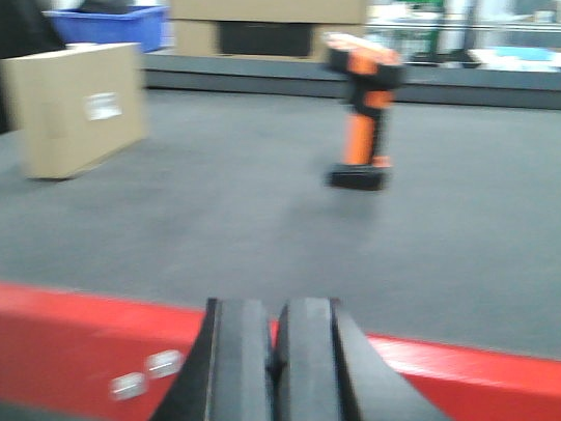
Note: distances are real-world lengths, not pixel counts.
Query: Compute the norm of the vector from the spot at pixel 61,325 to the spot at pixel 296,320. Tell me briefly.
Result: Close to 12.1 in.
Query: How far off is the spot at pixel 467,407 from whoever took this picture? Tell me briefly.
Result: It's 12.2 in away.
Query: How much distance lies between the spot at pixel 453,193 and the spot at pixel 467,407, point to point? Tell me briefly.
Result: ~14.0 in
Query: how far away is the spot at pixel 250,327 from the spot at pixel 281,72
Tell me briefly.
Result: Straight line: 46.4 in.
